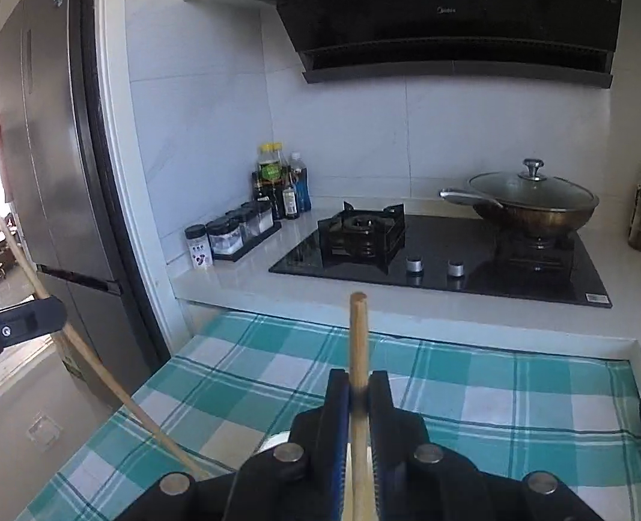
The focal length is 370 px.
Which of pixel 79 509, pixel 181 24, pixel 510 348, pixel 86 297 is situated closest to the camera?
pixel 79 509

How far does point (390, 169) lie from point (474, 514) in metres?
1.144

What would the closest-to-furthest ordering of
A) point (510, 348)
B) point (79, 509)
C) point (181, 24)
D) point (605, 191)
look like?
point (79, 509) → point (510, 348) → point (181, 24) → point (605, 191)

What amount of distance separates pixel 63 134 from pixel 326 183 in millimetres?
859

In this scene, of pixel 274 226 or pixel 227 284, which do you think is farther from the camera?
pixel 274 226

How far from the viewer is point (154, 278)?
842 millimetres

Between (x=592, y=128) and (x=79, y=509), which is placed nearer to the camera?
(x=79, y=509)

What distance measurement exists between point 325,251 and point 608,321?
65.9cm

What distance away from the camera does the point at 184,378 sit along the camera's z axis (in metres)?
0.631

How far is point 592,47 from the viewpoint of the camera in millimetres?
607

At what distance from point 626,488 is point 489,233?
734 mm

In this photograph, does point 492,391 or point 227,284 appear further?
point 227,284

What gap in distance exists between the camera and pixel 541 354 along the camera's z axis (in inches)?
21.34

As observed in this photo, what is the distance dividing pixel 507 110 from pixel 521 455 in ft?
2.957

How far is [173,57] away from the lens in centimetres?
79.0

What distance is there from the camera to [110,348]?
1.149 metres

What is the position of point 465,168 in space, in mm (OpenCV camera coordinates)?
(430, -281, 1024)

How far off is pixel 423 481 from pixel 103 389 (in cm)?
181.5

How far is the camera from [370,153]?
113.5cm

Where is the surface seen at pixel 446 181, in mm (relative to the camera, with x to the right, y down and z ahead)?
(381, -245, 1067)

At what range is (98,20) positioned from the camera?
574 millimetres

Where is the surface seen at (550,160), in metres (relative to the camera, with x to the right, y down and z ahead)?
(0.657, -0.301, 0.892)

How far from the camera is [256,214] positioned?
3.426 ft
